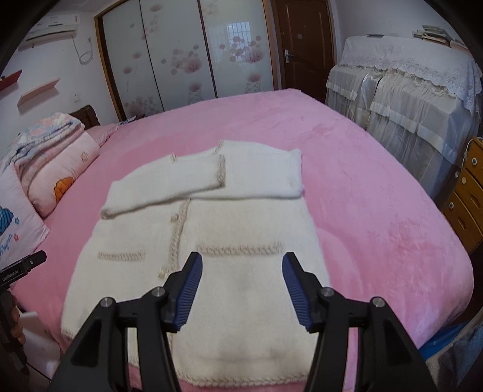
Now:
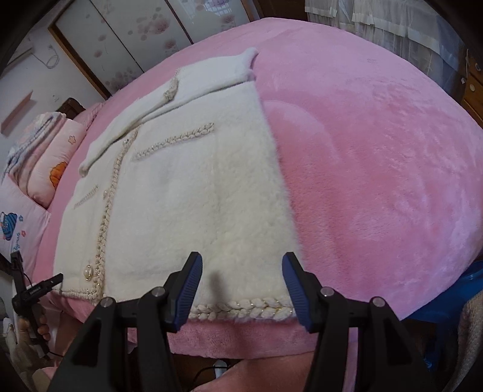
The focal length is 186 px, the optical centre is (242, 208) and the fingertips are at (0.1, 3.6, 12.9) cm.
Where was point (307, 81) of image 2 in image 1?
[347, 215]
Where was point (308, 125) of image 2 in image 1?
[346, 263]
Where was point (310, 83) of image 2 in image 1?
[349, 218]
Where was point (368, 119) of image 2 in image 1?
[383, 262]
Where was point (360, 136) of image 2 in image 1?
[376, 274]
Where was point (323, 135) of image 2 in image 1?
[355, 274]
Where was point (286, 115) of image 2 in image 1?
[334, 254]
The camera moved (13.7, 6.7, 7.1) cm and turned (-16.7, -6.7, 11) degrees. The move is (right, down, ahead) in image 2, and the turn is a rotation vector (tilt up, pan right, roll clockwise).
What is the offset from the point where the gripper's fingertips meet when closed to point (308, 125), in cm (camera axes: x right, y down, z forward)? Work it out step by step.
In image 1: (346, 263)
Lens distortion: too large to triangulate
Depth ≈ 17.1 cm
Right of the camera ≈ 6.9 cm
Down from the camera ≈ -8.6 cm
From the fingertips = (right, down, depth) − fingertips = (6.9, -8.6, 17.1) − (0.1, 3.6, 12.9) = (6.8, -12.2, 4.2) cm
Would closing now pinch that exact spot? no
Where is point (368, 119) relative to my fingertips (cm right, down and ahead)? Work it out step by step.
In image 1: (383, 262)
Lens distortion: too large to triangulate
Depth ≈ 14.7 cm
Right of the camera ≈ 13.4 cm
Down from the camera ≈ -9.4 cm
From the fingertips = (right, down, depth) − fingertips = (13.4, -9.4, 14.7) − (0.1, 3.6, 12.9) = (13.3, -13.0, 1.8) cm
Would closing now pinch that exact spot? no
